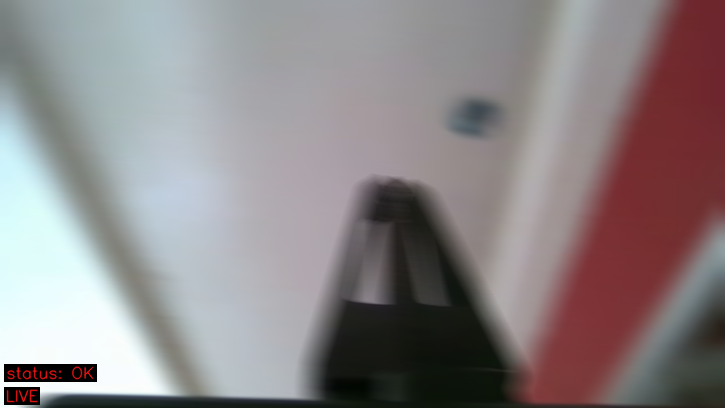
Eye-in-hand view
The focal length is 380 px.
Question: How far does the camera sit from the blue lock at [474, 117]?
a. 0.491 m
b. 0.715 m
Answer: a

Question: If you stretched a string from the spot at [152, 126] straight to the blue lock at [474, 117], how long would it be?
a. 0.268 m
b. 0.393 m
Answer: b

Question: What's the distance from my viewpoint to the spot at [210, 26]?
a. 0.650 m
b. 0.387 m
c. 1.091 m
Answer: b

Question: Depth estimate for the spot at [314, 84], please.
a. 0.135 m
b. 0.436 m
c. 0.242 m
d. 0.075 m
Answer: b

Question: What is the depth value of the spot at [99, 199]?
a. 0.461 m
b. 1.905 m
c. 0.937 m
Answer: a

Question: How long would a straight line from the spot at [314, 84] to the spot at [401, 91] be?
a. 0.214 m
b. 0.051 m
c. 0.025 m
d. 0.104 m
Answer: d

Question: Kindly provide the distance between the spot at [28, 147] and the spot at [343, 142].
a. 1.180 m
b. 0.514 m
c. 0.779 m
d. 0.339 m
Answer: d

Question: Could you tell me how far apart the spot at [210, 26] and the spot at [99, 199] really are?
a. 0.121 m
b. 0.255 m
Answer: b

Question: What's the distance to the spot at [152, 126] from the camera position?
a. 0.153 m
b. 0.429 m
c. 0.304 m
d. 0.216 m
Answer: b

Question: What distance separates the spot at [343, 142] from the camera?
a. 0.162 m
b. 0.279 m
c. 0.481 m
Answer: c

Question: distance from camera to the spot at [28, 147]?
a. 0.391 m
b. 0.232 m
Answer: a

